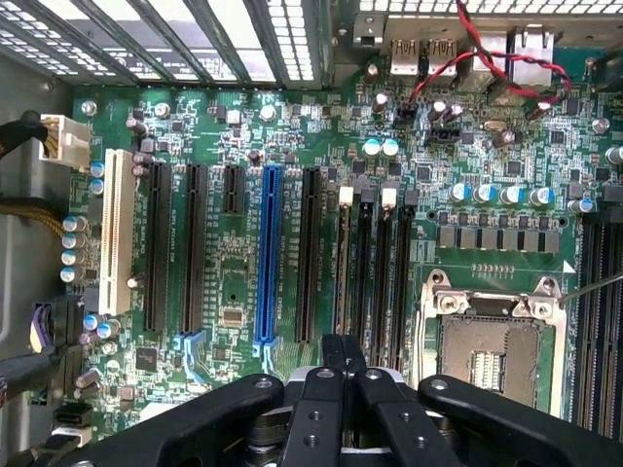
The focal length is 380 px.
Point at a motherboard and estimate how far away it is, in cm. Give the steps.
Location: (247, 224)
Opposite edges: (63, 255), (582, 233)
Apparent size = sqrt((582 - 63)**2 + (255 - 233)**2) = 519 px
Physical size ~ 27.2 cm
Distance = focal length * physical size / apparent size = 380 * 27.2 / 519 = 19.9 cm
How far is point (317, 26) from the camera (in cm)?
14.2
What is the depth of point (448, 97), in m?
0.20
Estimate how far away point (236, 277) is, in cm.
20.8
